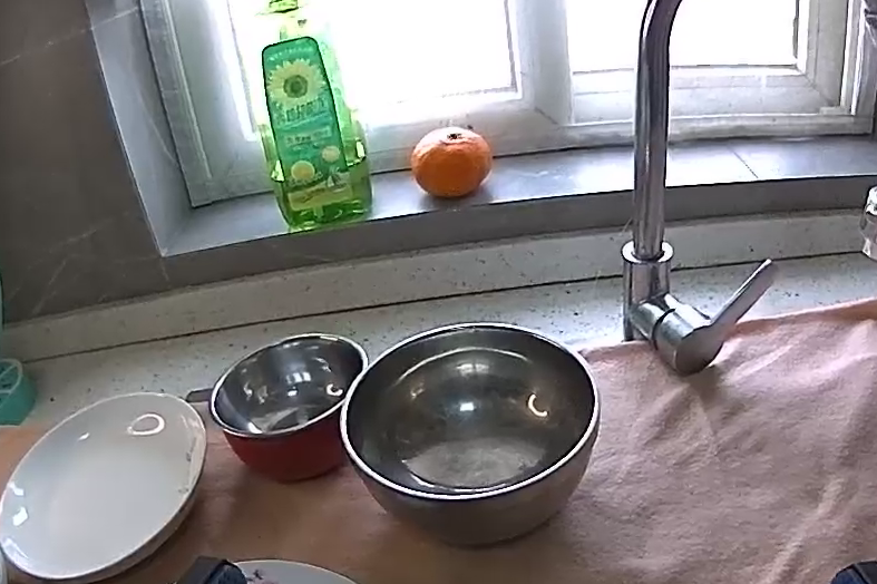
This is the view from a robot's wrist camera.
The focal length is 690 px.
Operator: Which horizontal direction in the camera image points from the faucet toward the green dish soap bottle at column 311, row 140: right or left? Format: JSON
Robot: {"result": "left"}
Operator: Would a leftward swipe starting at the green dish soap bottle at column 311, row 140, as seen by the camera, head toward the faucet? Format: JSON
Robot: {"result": "no"}
